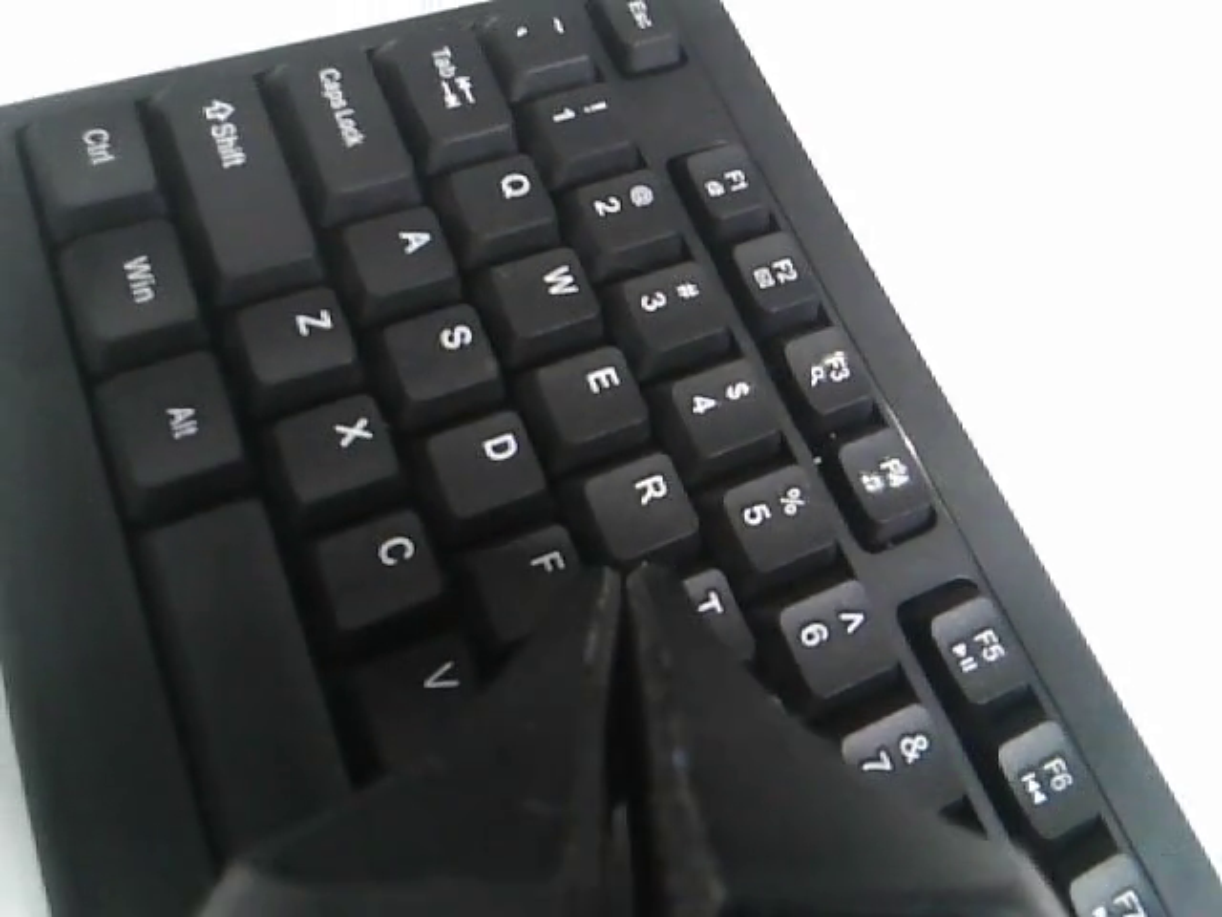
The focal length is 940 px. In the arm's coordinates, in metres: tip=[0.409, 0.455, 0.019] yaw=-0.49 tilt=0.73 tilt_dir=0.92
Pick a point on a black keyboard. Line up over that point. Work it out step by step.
Black keyboard: pixel (396, 323)
Going straight down, the gripper lands at: (610, 691)
Error right in the image ≈ -0.033 m
Error up in the image ≈ 0.054 m
Image right, in the arm's axes = (cos(yaw), sin(yaw)) = (cos(-0.49), sin(-0.49)) = (0.882, -0.471)
Image up, in the arm's axes = (-sin(yaw), cos(yaw)) = (0.471, 0.882)
Move = error right * image right + error up * image up = -0.033 * (0.882, -0.471) + 0.054 * (0.471, 0.882) = (-0.004, 0.063) m
Goal = tip + move = (0.409, 0.455) + (-0.004, 0.063) = (0.405, 0.518) m
Length of the move = sqrt((-0.004)^2 + 0.063^2) = 0.063 m
Already lined up (within 0.02 m)? 0.063 >= 0.02, so no
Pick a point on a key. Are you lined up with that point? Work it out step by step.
Key: pixel (128, 295)
Going straight down, the gripper lands at: (610, 691)
Error right in the image ≈ -0.072 m
Error up in the image ≈ 0.054 m
Image right, in the arm's axes = (cos(yaw), sin(yaw)) = (cos(-0.49), sin(-0.49)) = (0.882, -0.471)
Image up, in the arm's axes = (-sin(yaw), cos(yaw)) = (0.471, 0.882)
Move = error right * image right + error up * image up = -0.072 * (0.882, -0.471) + 0.054 * (0.471, 0.882) = (-0.038, 0.082) m
Goal = tip + move = (0.409, 0.455) + (-0.038, 0.082) = (0.371, 0.537) m
Length of the move = sqrt((-0.038)^2 + 0.082^2) = 0.090 m
Lined up (within 0.02 m)? 0.090 >= 0.02, so no
